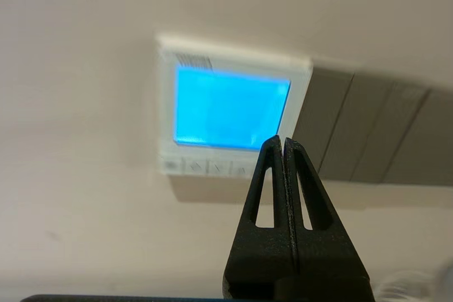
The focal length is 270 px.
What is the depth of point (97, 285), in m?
0.27
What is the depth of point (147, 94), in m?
0.17
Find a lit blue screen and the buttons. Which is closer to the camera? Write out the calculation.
Lit blue screen: at (230, 107), depth ≈ 16.5 cm
Buttons: at (202, 166), depth ≈ 18.6 cm
Depths: 16.5 < 18.6
Closer to the camera: lit blue screen
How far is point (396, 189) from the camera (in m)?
0.25
